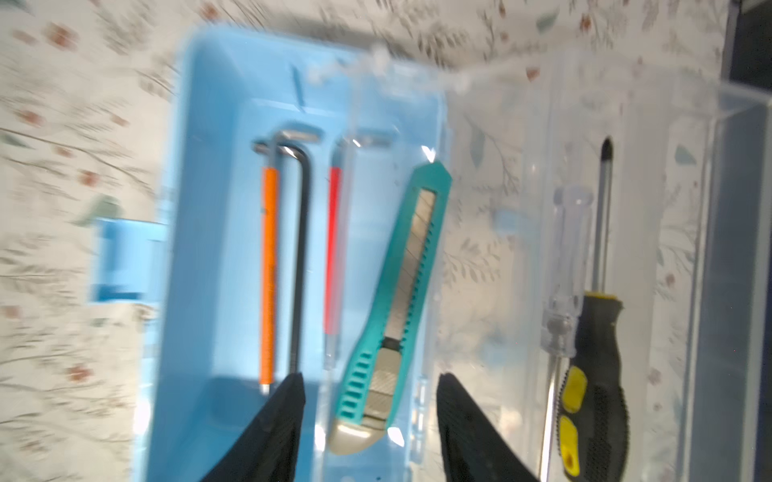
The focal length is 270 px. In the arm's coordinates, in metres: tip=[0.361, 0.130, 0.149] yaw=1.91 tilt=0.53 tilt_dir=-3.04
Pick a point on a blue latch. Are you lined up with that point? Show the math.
Blue latch: at (121, 258)
Going straight down, the gripper lands at: (355, 339)
Error right in the picture ≈ -0.137 m
Error up in the picture ≈ 0.041 m
Picture right, in the arm's axes = (cos(yaw), sin(yaw)) = (cos(1.91), sin(1.91)) = (-0.333, 0.943)
Picture up, in the arm's axes = (-sin(yaw), cos(yaw)) = (-0.943, -0.333)
Move = error right × picture right + error up × picture up = -0.137 × (-0.333, 0.943) + 0.041 × (-0.943, -0.333) = (0.007, -0.143) m
Goal = tip + move = (0.361, 0.130) + (0.007, -0.143) = (0.368, -0.013) m
Length of the move = √(0.007² + (-0.143)²) = 0.143 m
Lined up (within 0.02 m)? 0.143 ≥ 0.02, so no
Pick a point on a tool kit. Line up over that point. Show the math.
Tool kit: at (201, 166)
Going straight down, the gripper lands at: (355, 339)
Error right in the picture ≈ -0.095 m
Error up in the picture ≈ 0.096 m
Picture right, in the arm's axes = (cos(yaw), sin(yaw)) = (cos(1.91), sin(1.91)) = (-0.333, 0.943)
Picture up, in the arm's axes = (-sin(yaw), cos(yaw)) = (-0.943, -0.333)
Move = error right × picture right + error up × picture up = -0.095 × (-0.333, 0.943) + 0.096 × (-0.943, -0.333) = (-0.059, -0.122) m
Goal = tip + move = (0.361, 0.130) + (-0.059, -0.122) = (0.302, 0.008) m
Length of the move = √((-0.059)² + (-0.122)²) = 0.136 m
Lined up to begin with (within 0.02 m)? 0.136 ≥ 0.02, so no
